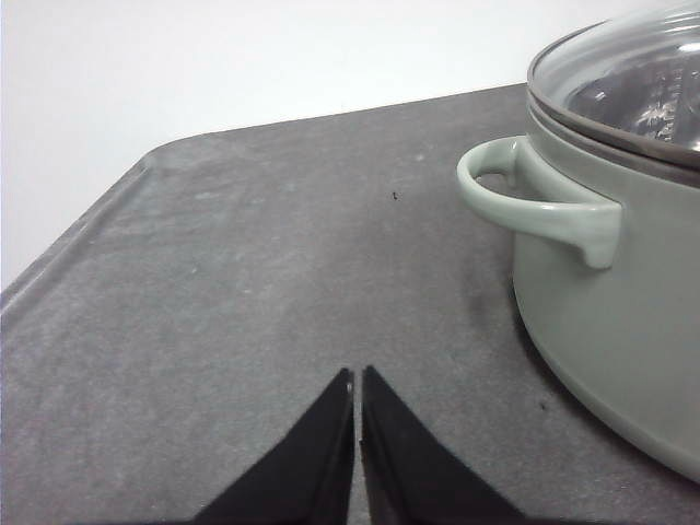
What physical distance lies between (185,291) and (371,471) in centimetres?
33.0

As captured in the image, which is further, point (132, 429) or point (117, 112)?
point (117, 112)

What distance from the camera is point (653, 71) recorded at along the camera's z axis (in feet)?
0.892

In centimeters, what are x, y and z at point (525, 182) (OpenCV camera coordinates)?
(6.8, -3.4, 21.0)

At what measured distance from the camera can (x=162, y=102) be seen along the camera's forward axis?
71.7 cm

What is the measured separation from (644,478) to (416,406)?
10.7cm

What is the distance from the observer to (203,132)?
74.1 centimetres

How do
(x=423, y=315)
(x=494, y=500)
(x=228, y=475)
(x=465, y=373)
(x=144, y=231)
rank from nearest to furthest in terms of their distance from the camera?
(x=494, y=500), (x=228, y=475), (x=465, y=373), (x=423, y=315), (x=144, y=231)

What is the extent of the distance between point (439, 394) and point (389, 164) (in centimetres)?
32.6

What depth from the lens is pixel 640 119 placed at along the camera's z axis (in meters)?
0.278

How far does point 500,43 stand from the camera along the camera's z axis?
661 millimetres

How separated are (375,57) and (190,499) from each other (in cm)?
59.2

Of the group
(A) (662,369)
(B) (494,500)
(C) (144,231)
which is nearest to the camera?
(B) (494,500)

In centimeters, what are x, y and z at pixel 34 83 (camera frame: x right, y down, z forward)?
(-46.8, -25.3, 70.6)

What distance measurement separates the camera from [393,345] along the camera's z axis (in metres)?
0.306

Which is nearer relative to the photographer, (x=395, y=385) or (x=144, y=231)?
(x=395, y=385)

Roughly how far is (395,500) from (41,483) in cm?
27.2

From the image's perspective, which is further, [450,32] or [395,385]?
[450,32]

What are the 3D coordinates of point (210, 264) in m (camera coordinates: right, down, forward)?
(-0.131, 0.002, 0.425)

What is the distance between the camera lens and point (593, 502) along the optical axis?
0.680 ft

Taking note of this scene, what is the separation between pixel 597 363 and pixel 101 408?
27.7 cm

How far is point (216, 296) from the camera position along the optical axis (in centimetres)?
38.1

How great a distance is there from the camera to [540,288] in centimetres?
22.5
